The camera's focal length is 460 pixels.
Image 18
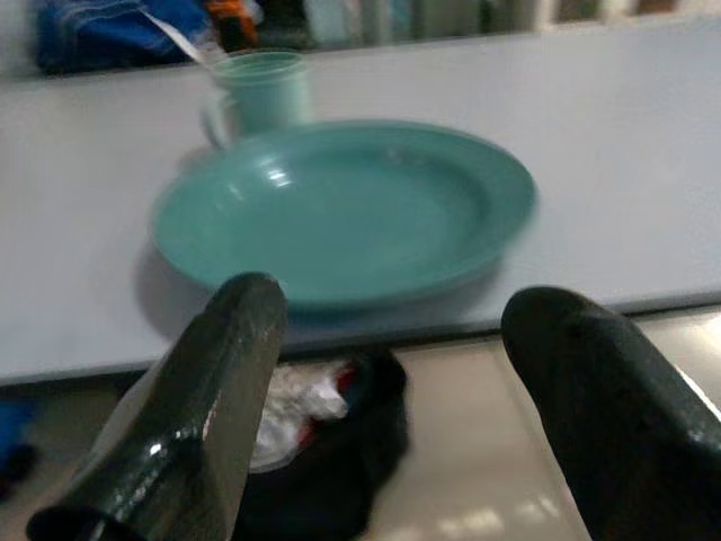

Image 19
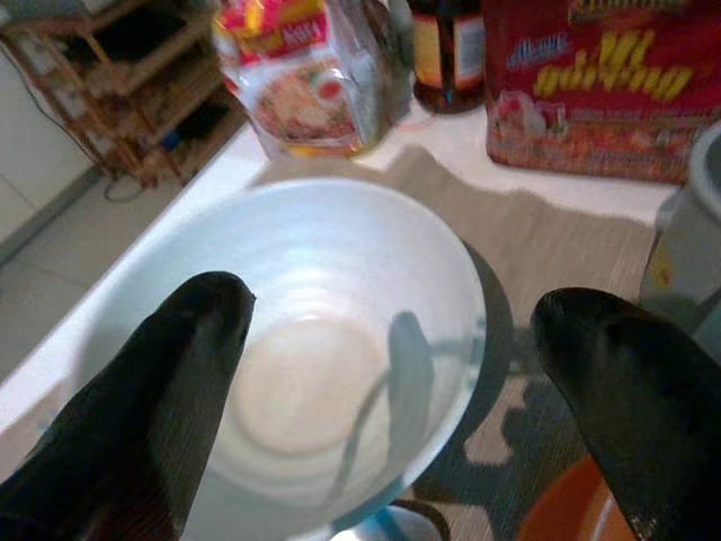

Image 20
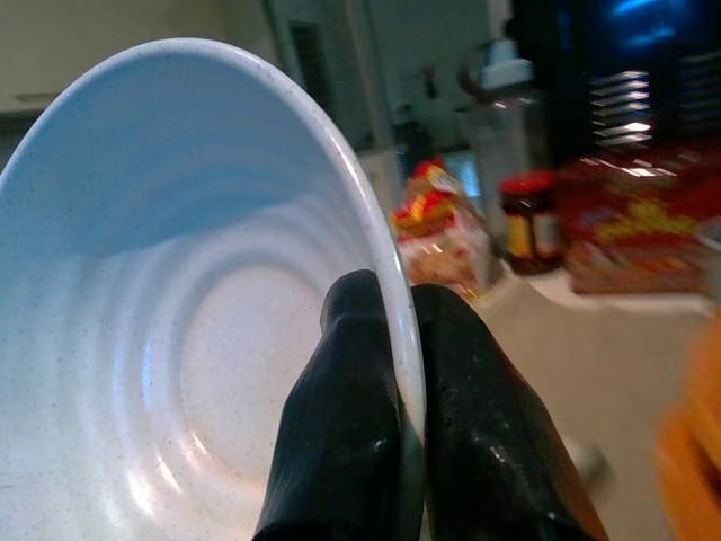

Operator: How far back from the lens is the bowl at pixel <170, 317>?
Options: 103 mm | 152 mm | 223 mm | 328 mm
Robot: 152 mm
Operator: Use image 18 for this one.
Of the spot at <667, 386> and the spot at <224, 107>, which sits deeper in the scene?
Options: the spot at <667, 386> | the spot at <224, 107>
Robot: the spot at <224, 107>
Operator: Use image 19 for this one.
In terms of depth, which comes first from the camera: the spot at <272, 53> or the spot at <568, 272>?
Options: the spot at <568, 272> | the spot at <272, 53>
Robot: the spot at <568, 272>
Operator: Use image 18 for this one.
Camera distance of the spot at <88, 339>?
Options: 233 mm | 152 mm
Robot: 233 mm
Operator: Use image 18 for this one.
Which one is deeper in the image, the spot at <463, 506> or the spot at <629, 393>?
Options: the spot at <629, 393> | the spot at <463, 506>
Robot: the spot at <463, 506>
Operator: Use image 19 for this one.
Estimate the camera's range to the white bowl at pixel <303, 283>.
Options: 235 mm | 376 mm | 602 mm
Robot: 235 mm
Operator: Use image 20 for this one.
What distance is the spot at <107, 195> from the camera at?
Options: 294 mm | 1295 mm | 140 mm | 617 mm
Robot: 140 mm
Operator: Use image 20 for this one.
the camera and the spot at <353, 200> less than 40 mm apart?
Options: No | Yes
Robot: No
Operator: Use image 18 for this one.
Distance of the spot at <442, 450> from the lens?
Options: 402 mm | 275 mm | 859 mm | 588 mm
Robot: 859 mm
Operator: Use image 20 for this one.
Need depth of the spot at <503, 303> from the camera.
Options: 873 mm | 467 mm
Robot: 467 mm
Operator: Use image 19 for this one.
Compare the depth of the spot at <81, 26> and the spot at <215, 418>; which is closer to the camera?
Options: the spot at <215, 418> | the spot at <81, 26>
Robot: the spot at <215, 418>
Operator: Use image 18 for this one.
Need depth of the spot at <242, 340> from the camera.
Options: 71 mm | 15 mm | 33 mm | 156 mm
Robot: 71 mm
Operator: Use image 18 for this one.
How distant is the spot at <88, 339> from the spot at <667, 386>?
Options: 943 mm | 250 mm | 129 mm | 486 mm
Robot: 250 mm
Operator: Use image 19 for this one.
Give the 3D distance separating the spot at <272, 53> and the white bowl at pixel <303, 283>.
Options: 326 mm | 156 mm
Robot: 156 mm
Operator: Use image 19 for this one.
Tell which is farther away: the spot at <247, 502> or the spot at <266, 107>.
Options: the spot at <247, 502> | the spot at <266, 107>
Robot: the spot at <266, 107>
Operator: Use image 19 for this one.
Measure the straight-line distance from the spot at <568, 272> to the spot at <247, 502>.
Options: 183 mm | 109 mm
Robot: 183 mm
